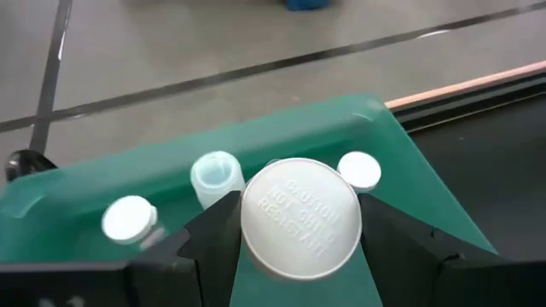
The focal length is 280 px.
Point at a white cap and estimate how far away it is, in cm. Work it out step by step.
Position in the image: (300, 208)
Opposite edges: (301, 158), (301, 280)
Span in pixels = 280 - 158 = 122 px
True span: about 4.4 cm
Depth = focal length * true span / span in pixels = 280 * 4.4 / 122 = 10.1 cm
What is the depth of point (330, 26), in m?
1.778
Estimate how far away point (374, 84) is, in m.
1.478
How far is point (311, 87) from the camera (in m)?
1.473
